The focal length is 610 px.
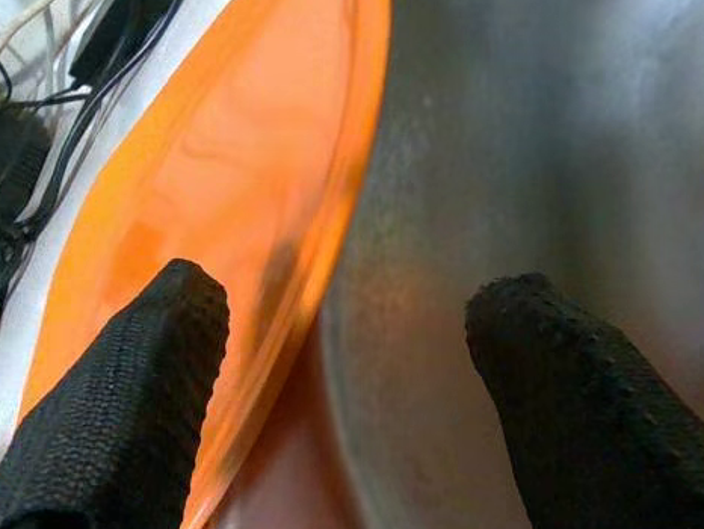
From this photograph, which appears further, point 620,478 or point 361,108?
point 361,108

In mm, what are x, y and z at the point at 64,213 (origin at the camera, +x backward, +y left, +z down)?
(-411, 204, -36)

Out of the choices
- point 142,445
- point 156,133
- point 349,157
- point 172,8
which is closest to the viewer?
point 142,445

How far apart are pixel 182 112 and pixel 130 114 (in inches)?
6.46

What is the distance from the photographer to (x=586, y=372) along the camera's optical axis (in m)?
0.072

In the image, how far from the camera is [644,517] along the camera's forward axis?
6.3cm

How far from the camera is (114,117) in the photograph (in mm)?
405

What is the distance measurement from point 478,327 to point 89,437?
0.060m

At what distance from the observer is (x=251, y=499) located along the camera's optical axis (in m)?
0.112

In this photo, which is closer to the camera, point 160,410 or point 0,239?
point 160,410

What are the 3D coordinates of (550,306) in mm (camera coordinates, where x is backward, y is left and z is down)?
(-85, -27, 6)

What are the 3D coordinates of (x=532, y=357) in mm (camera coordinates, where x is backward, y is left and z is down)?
(-82, -24, 12)

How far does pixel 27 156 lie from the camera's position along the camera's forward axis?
537 mm

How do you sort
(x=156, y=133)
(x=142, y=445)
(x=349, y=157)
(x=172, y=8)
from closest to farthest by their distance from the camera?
(x=142, y=445)
(x=349, y=157)
(x=156, y=133)
(x=172, y=8)

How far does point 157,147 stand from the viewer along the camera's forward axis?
0.244m

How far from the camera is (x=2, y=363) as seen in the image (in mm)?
377

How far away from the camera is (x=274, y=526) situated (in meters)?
0.109

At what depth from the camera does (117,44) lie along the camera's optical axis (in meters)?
0.416

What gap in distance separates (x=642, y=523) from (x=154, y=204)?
20.5 cm

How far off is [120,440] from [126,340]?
16 millimetres

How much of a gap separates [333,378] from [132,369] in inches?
2.20

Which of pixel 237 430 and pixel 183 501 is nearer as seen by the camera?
pixel 183 501
